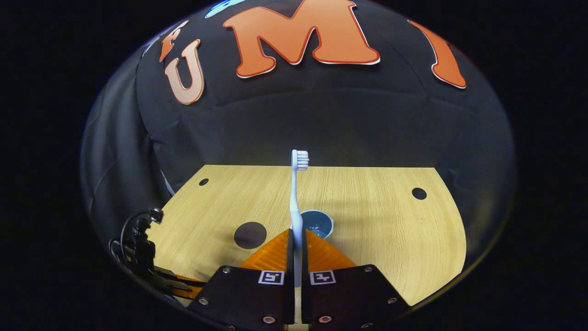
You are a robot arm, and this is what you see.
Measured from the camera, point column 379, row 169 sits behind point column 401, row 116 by 144 millimeters.
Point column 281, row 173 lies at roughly 538 millimeters from the camera.
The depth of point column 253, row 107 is 400 millimeters.
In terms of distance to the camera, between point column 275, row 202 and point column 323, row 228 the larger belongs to point column 275, row 202.
